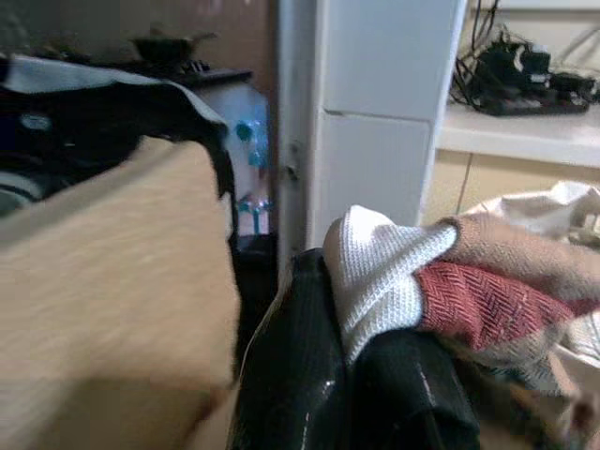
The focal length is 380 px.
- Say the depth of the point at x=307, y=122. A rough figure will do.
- 42 cm
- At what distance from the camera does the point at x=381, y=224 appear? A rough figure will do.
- 8 cm
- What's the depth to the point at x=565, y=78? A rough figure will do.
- 78 cm
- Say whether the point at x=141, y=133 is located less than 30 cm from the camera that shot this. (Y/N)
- N
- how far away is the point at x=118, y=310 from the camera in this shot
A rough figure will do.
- 23 cm
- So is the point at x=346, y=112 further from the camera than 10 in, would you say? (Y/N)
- Y
